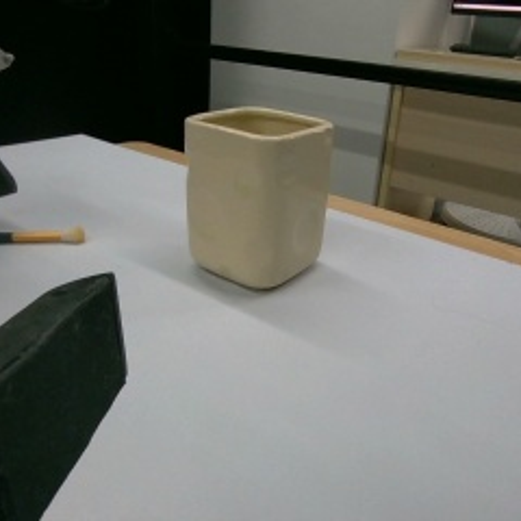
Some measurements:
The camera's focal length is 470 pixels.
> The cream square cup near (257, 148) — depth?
About 28 cm
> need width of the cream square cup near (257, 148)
About 9 cm
